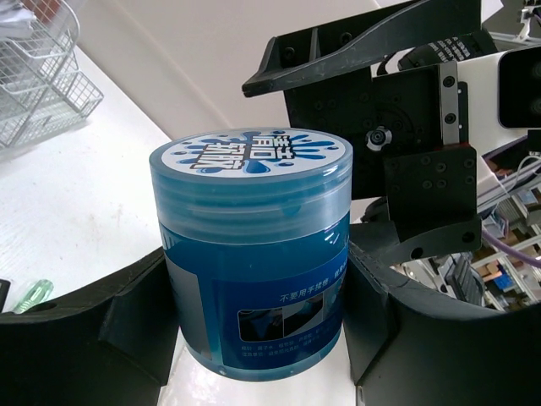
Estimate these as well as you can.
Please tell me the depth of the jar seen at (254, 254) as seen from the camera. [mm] 87 millimetres.
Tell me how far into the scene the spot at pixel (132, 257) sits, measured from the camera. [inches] 22.4 inches.
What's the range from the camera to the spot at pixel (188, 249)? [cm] 9.1 centimetres.
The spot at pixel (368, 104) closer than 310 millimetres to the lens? Yes.
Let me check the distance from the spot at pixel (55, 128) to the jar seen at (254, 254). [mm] 641 millimetres.
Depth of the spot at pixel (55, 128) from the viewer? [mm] 580 millimetres.
